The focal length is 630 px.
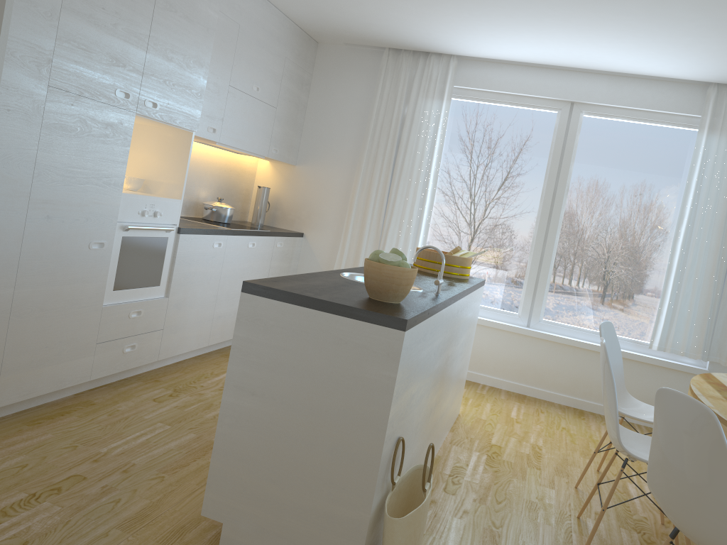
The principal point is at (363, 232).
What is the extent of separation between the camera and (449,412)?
375cm

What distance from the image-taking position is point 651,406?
3.57 meters

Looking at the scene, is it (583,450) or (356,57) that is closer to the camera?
(583,450)

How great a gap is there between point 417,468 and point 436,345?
1.71ft

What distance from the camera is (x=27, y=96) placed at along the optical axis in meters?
2.64

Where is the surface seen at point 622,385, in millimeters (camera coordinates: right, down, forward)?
(1514, 892, 3667)

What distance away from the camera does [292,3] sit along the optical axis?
4773 mm

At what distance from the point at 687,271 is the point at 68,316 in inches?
169

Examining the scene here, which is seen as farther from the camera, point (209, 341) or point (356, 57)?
point (356, 57)

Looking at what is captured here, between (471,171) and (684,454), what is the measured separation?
12.4 ft

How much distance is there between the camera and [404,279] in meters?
2.30

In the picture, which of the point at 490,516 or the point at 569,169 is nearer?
the point at 490,516

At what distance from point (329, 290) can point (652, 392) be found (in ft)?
12.1

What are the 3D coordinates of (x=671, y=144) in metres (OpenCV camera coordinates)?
(2.46, -0.71, 5.02)

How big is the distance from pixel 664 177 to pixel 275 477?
4156 mm

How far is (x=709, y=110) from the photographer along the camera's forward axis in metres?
4.81

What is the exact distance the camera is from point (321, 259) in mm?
5767

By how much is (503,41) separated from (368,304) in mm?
3206

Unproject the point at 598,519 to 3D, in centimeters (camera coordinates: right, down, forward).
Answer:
(99, 121, 266)

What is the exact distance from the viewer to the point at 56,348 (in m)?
3.08

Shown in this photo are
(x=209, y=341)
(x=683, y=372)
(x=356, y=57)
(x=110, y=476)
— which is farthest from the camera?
(x=356, y=57)

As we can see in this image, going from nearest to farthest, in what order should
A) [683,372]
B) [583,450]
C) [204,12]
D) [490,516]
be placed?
[490,516] → [204,12] → [583,450] → [683,372]

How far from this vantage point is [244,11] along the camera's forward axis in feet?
14.8
